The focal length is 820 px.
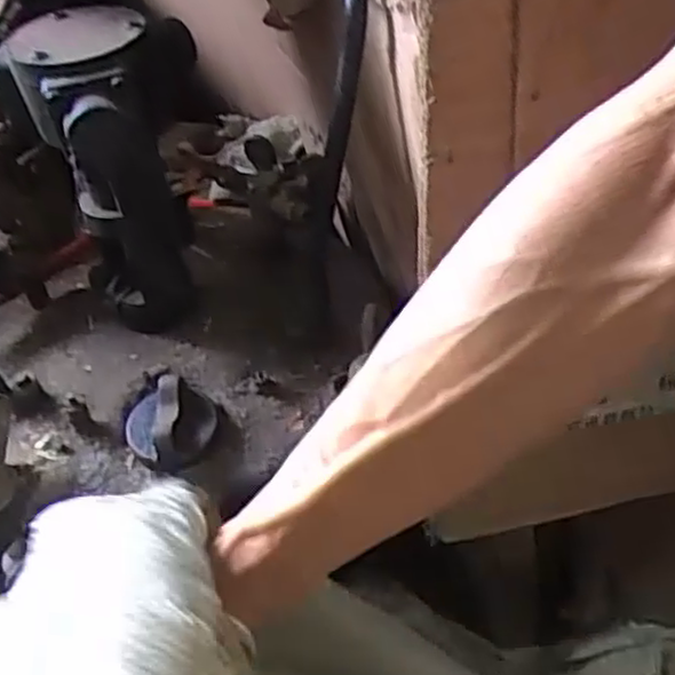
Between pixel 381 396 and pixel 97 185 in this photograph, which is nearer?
pixel 381 396

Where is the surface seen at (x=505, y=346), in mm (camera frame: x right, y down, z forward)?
(57, 3, 282)

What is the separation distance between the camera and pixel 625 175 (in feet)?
0.85

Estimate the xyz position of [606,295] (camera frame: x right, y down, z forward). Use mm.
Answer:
(88, -14, 271)

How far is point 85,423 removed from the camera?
541 mm

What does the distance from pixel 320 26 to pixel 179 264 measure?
18.8 cm

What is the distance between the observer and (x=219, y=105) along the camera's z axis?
3.070ft

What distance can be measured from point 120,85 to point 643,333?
0.995 feet

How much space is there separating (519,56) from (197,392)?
29.4 cm

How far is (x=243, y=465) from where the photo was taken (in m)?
0.52

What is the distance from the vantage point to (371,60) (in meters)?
0.48

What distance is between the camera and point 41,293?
64.3cm

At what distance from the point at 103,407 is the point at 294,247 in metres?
0.19

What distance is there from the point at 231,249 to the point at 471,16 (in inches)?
13.43

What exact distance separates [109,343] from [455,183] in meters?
0.30

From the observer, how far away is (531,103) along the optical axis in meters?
0.38

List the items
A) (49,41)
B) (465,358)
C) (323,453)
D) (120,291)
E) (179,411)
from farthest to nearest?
(120,291) → (179,411) → (49,41) → (323,453) → (465,358)

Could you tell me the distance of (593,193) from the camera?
264mm

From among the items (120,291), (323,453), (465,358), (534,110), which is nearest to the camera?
(465,358)

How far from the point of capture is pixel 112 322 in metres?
0.59

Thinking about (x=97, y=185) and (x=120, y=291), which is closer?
(x=97, y=185)

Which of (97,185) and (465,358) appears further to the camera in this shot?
(97,185)

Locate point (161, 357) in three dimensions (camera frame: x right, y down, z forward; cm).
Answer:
(-12.2, 1.4, 56.8)
